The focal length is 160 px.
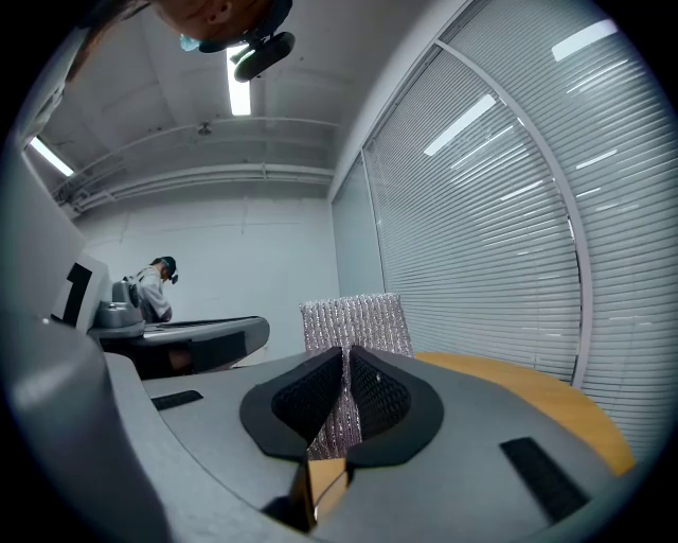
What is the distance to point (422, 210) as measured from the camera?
2.556 ft

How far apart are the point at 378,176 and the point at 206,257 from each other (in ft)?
7.651

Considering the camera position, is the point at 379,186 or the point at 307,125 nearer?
the point at 379,186

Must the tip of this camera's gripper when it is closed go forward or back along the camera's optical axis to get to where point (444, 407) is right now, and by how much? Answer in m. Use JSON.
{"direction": "back", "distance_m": 0.066}

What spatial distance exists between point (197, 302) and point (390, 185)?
8.526 ft

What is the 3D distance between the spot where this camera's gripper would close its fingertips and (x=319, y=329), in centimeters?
1.8

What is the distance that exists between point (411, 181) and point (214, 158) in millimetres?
2808

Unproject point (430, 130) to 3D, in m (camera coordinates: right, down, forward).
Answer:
(0.445, -0.730, 0.618)

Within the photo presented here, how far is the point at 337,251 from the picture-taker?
2118 millimetres

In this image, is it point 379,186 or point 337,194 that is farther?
point 337,194

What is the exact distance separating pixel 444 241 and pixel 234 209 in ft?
8.398

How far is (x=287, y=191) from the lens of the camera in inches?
87.84

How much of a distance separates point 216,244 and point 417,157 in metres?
2.461

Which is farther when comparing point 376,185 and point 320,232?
point 320,232

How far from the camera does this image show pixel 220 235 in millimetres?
1881

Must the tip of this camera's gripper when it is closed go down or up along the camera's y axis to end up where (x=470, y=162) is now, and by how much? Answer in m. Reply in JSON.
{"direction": "up", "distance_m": 0.496}

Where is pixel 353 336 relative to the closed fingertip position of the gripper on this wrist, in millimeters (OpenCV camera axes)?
(13, -4, 7)

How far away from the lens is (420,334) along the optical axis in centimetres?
83.7

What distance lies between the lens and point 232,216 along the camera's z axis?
1.957 meters

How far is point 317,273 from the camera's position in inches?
84.40

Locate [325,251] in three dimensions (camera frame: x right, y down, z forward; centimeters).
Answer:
(-27.1, -26.2, 221.1)

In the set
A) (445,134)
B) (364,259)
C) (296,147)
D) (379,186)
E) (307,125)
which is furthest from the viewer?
(296,147)

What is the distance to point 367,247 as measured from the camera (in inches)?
53.68

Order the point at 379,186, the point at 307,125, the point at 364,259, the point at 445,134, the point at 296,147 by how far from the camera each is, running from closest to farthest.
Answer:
the point at 445,134, the point at 379,186, the point at 364,259, the point at 307,125, the point at 296,147

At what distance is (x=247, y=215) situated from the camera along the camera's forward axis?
201.9 cm

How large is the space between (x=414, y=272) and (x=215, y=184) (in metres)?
2.985

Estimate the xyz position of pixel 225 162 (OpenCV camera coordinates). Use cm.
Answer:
(-179.6, -161.4, 179.3)
